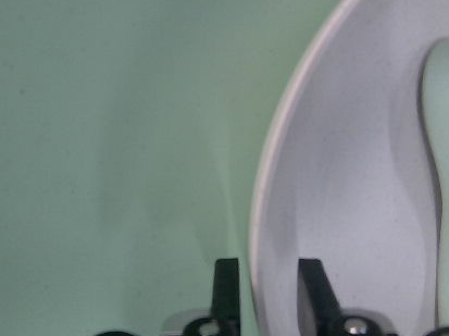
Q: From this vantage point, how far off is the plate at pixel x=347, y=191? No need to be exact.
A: Maybe 0.18 m.
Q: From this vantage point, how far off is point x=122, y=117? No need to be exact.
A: Maybe 0.14 m.
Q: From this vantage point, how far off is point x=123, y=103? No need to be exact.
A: Maybe 0.14 m.
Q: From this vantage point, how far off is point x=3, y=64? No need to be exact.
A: Maybe 0.13 m.
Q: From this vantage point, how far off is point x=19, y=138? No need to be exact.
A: Maybe 0.13 m.
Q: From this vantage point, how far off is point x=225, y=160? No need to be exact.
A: Maybe 0.16 m.
